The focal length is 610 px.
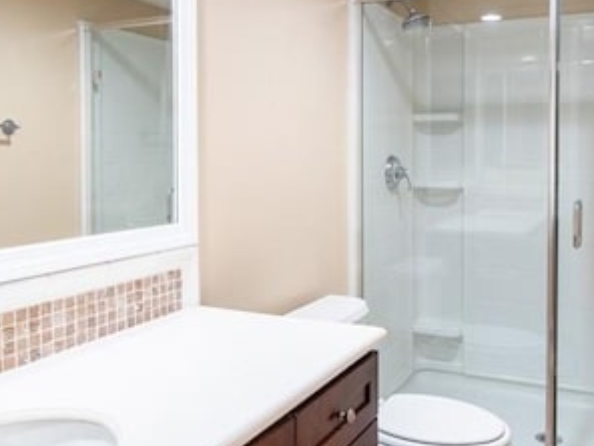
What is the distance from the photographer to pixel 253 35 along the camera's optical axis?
200cm

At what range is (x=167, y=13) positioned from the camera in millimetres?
1702

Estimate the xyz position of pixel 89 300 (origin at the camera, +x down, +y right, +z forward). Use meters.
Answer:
(0.18, -0.48, 1.51)

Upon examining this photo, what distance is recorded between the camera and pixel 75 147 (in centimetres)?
158

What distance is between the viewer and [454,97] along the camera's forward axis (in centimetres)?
324

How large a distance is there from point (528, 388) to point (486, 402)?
24 cm

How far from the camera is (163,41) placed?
1.72m

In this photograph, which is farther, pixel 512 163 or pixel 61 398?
pixel 512 163

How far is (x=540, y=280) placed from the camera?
3.02 m

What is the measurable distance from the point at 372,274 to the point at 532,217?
91cm

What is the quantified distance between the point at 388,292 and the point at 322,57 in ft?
4.07

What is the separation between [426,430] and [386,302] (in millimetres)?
1092

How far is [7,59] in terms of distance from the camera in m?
1.42

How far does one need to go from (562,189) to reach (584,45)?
74 centimetres

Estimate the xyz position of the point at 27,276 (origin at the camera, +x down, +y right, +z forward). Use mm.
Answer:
(107, -565, 1369)

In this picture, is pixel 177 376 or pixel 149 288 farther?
pixel 149 288

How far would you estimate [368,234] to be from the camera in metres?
2.82

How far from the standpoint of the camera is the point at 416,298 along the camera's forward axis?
334 centimetres

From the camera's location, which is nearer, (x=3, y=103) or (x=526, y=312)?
(x=3, y=103)

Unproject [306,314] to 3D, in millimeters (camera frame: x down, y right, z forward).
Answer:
(314, 41, 2159)

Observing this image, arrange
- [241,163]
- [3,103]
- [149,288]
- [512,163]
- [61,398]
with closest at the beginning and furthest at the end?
[61,398] < [3,103] < [149,288] < [241,163] < [512,163]

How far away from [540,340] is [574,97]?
4.14ft

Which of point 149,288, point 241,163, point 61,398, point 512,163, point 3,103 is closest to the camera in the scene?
point 61,398
